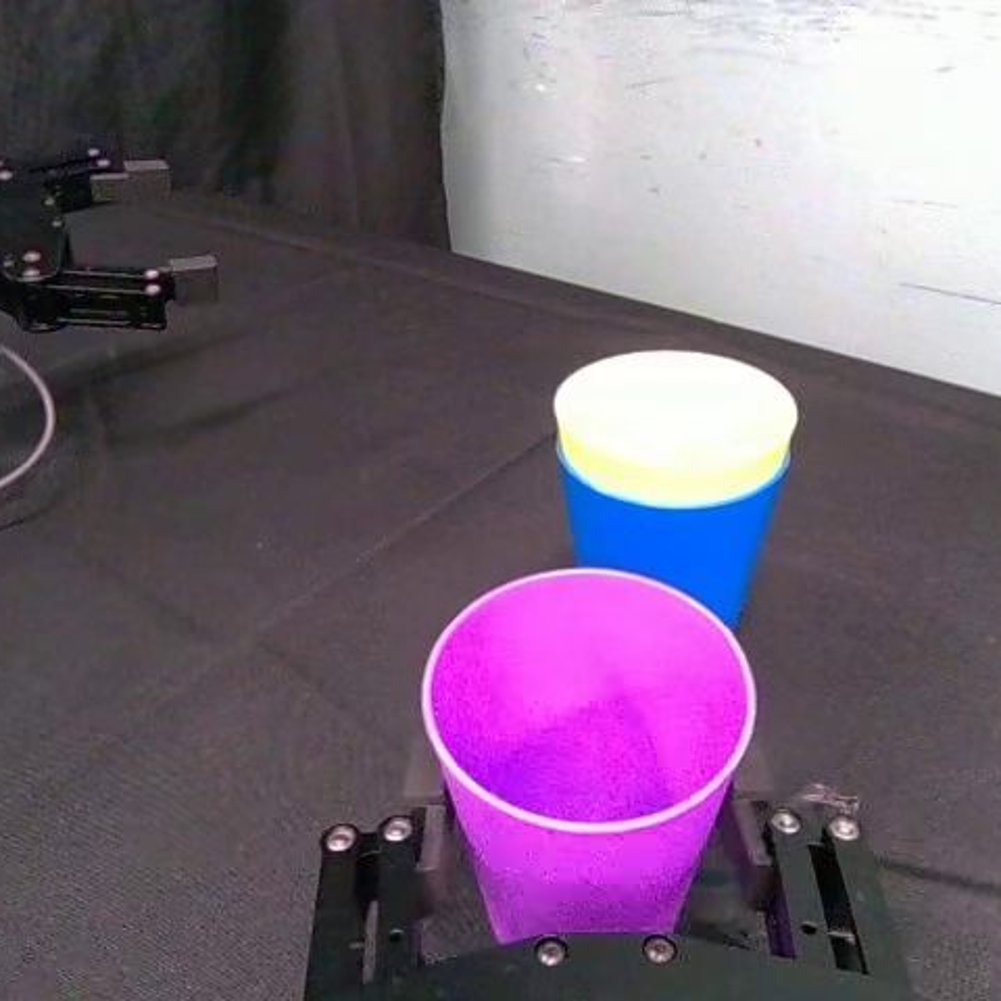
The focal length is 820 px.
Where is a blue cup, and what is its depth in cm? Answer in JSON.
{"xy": [701, 551], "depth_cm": 20.8}
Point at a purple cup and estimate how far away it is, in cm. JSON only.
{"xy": [591, 697], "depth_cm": 18.8}
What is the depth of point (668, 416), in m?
0.213
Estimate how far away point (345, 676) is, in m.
0.267
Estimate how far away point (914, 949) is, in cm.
19.0
